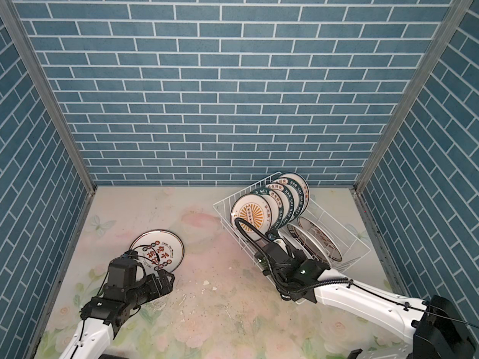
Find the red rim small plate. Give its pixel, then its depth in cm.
(305, 186), 102.9 cm
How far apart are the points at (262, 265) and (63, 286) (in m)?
0.69
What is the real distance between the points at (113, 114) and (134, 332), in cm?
73.6
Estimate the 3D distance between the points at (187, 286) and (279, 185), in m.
0.50
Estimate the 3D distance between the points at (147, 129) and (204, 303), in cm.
65.6
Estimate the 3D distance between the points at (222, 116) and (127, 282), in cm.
65.8
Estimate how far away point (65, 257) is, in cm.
106.2
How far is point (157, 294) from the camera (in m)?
0.73
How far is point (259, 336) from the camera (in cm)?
84.2
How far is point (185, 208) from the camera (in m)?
1.16
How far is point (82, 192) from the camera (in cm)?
121.6
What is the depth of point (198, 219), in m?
1.13
